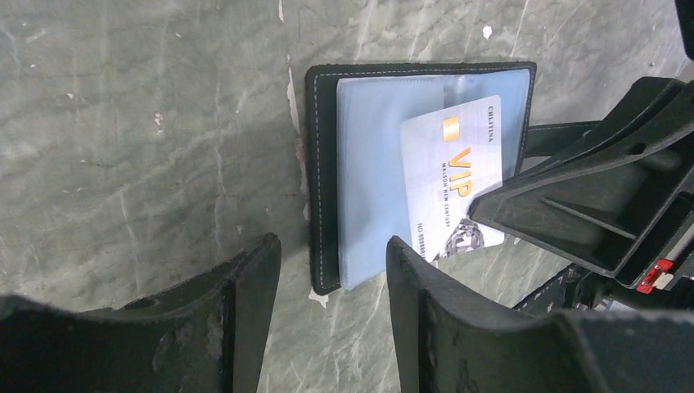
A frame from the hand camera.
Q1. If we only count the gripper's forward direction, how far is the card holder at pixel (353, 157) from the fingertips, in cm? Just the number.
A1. 2.8

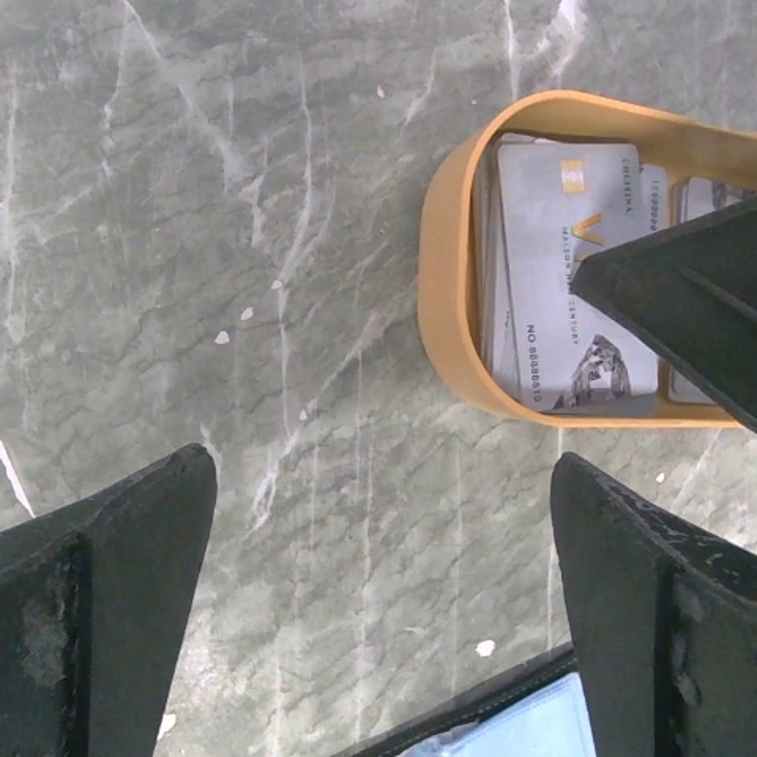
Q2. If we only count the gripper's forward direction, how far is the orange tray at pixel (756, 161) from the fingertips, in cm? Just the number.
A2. 14.1

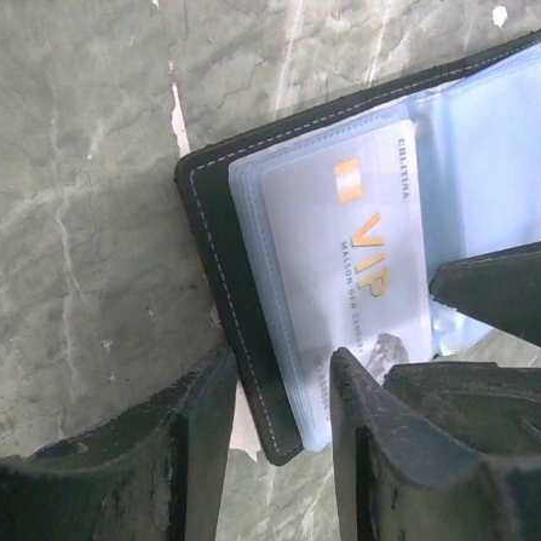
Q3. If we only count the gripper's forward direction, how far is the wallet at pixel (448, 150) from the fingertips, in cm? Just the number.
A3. 5.8

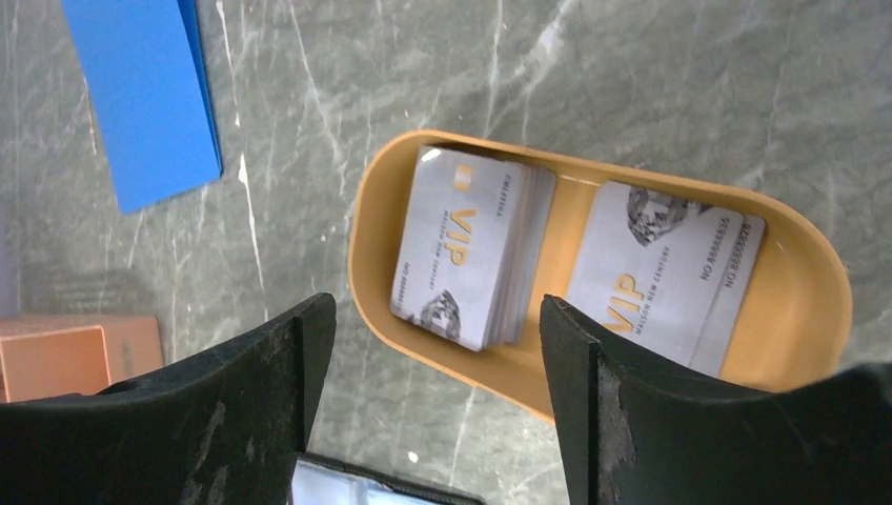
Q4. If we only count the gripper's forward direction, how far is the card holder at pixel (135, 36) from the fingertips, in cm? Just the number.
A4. 28.4

